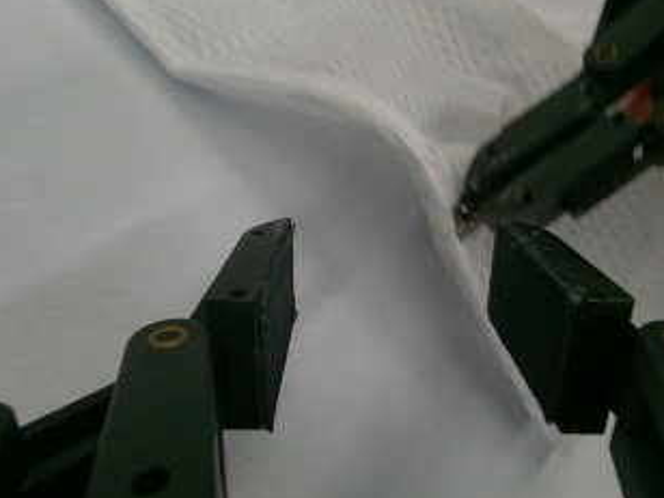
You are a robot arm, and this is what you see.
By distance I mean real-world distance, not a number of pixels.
distance from the point at 384,466 to the point at 85,455 - 94 millimetres
larger camera distance the point at 272,44 or the point at 443,231 - The point at 272,44
depth of the point at 384,466 - 136 millimetres
